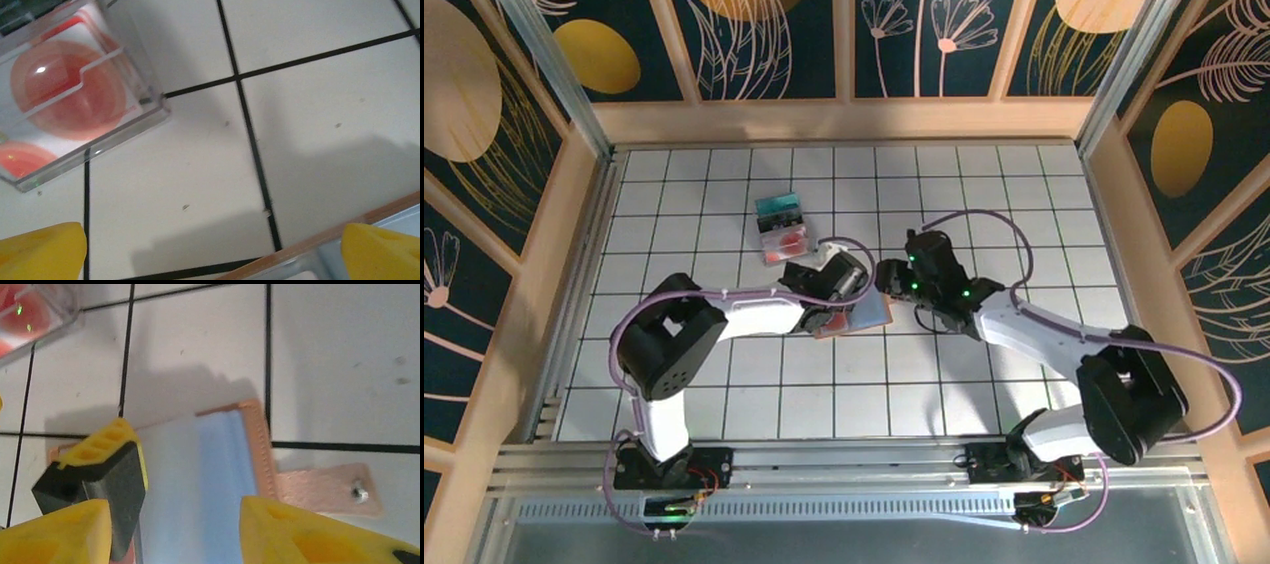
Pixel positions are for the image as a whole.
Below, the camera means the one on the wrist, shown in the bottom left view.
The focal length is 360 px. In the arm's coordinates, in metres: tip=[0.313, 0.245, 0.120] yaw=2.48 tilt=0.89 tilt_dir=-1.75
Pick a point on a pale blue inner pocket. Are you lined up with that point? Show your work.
Pale blue inner pocket: pixel (206, 490)
Spot straight below the gripper: (279, 504)
Gap right in the image ≈ -0.036 m
Gap up in the image ≈ 0.007 m
Image right, in the arm's axes = (cos(yaw), sin(yaw)) = (cos(2.48), sin(2.48)) = (-0.789, 0.614)
Image up, in the arm's axes = (-sin(yaw), cos(yaw)) = (-0.614, -0.789)
Move = gap right * image right + gap up * image up = -0.036 * (-0.789, 0.614) + 0.007 * (-0.614, -0.789) = (0.024, -0.028) m
Target = tip + move = (0.313, 0.245) + (0.024, -0.028) = (0.337, 0.217) m
Distance to move = sqrt(0.024^2 + (-0.028)^2) = 0.037 m
Lined up (within 0.02 m)? 0.037 >= 0.02, so no
